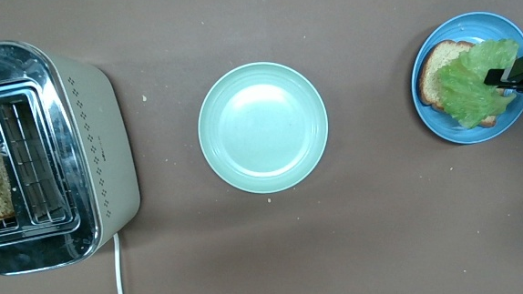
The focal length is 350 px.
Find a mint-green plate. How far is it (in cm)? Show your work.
Position in the image: (263, 126)
Opposite edges: (263, 62), (263, 193)
Apparent size = 193 − 62 = 131 px
Actual size ≈ 20.2 cm
Distance from the camera = focal length × actual size ÷ apparent size = 350 × 20.2 ÷ 131 = 54.0 cm
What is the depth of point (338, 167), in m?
0.585
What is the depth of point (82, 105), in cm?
40.7
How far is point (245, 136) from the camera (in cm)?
56.1
